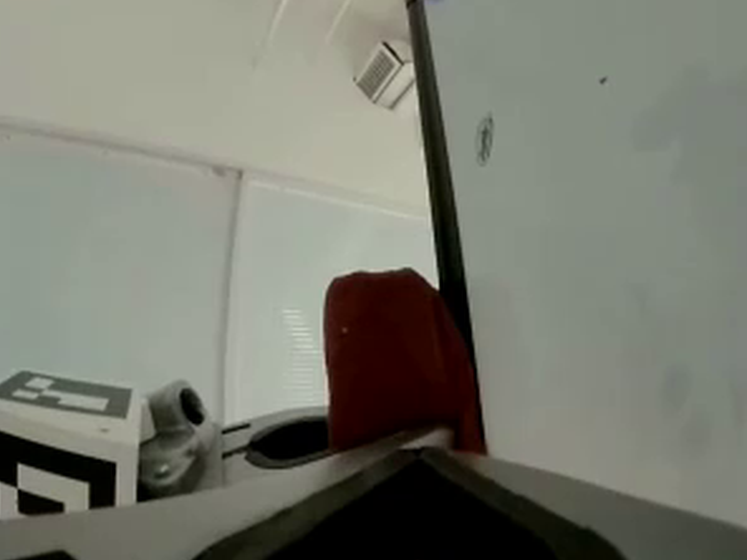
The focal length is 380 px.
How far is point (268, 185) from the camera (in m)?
1.624
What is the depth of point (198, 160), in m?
1.459
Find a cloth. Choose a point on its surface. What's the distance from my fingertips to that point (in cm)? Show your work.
Where the fingertips would meet: pixel (391, 445), depth ≈ 10.7 cm
Cloth: pixel (389, 356), depth ≈ 17.3 cm
Ahead = object depth − fingertip depth = 17.3 − 10.7 = 6.6 cm
Right of the fingertips ≈ -0.5 cm
Down from the fingertips ≈ -1.1 cm
Distance = √(ahead² + right² + down²) = √(6.6² + (-0.5)² + (-1.1)²) = 6.7 cm
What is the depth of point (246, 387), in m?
1.303
